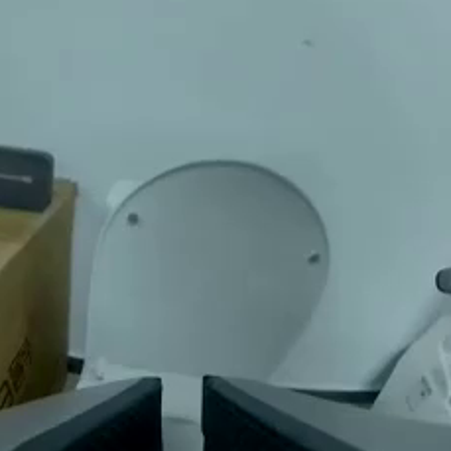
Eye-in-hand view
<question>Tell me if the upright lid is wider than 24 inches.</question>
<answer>No</answer>
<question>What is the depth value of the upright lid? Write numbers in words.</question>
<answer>Eighteen inches</answer>
